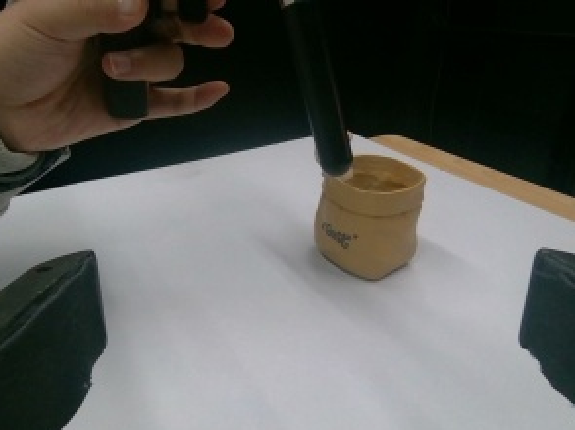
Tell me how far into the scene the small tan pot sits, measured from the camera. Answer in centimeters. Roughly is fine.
31
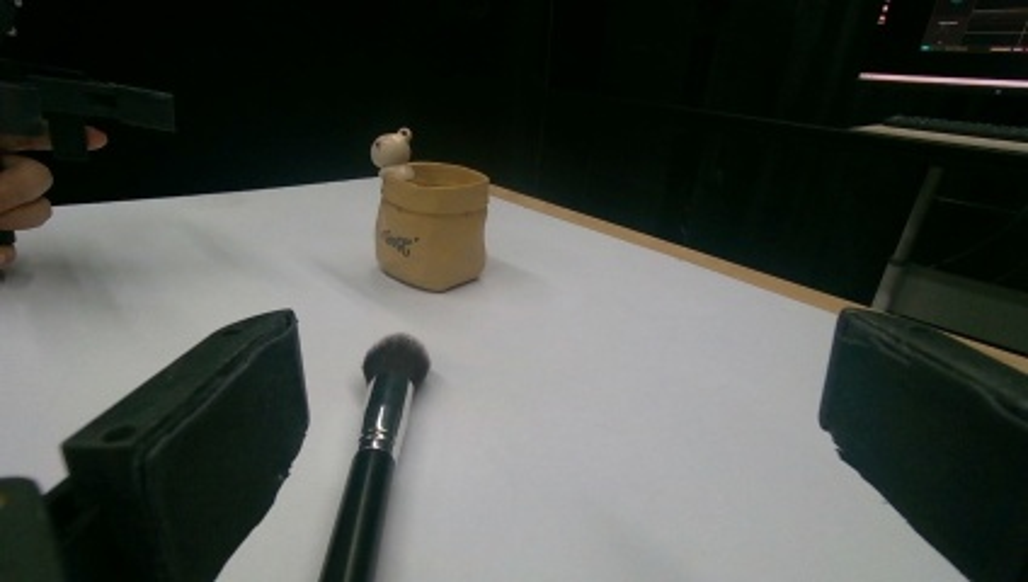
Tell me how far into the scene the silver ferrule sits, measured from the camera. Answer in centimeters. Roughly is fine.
24
